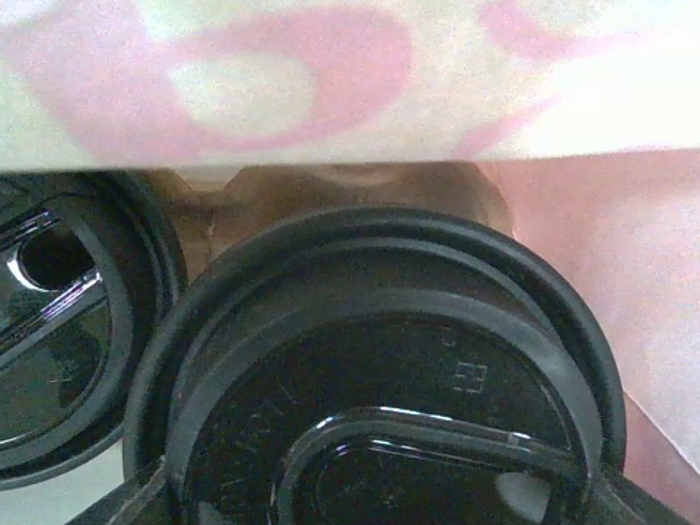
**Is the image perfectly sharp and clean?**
No, it looks grainy and a little soft.

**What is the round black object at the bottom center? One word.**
Lid

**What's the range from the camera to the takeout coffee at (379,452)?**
Approximately 8.6 cm.

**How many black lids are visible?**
There are two black lids.

